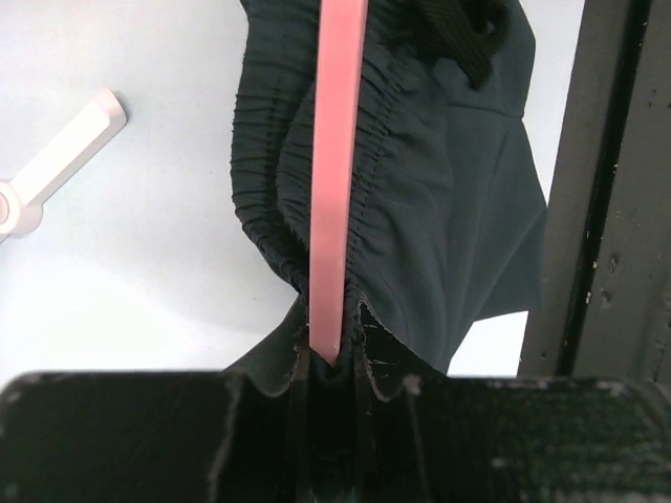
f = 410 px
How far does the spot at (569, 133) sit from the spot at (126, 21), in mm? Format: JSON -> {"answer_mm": 416}
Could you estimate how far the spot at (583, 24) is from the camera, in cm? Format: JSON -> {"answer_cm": 30.9}
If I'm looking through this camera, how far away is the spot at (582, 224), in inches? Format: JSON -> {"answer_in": 13.1}
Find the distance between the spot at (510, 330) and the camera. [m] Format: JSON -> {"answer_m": 0.351}
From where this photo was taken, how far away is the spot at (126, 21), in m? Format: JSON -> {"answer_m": 0.391}
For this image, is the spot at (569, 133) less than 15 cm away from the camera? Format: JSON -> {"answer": false}
